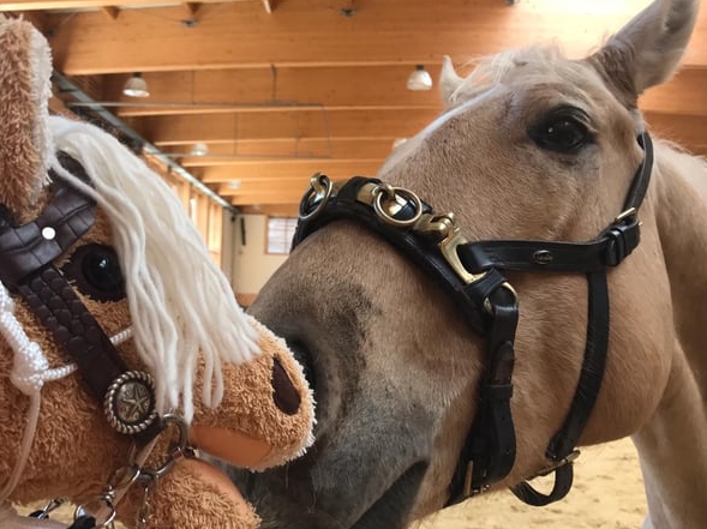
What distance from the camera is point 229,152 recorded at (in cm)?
1437

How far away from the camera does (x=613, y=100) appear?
130 cm

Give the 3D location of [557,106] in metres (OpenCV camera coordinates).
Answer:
(0.36, -0.28, 1.20)

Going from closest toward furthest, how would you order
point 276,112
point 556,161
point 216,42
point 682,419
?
point 556,161 → point 682,419 → point 216,42 → point 276,112

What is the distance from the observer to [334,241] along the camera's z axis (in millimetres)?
1068

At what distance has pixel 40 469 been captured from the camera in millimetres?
547

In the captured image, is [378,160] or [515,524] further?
[378,160]

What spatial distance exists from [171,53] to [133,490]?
8110 mm

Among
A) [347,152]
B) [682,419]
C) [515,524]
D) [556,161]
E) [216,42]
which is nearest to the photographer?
[556,161]

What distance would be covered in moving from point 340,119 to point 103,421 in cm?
1154

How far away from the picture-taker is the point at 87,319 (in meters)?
0.55

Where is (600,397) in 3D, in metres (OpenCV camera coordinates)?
(0.43, 0.23, 1.18)

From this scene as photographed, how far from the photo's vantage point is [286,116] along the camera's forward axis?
11.8 metres

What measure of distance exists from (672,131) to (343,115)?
528 centimetres

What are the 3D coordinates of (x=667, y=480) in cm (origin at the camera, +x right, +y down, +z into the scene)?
(68, 47, 147)

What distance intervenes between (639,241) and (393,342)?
0.55 meters

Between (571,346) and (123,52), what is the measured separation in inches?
318

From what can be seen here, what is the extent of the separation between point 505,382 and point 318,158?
12.7m

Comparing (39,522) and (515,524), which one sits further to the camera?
(515,524)

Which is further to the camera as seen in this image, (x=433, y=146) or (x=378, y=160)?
(x=378, y=160)

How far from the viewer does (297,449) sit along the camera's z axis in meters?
0.68

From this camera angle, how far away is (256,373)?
64 cm

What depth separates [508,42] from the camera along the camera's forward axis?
24.1 feet
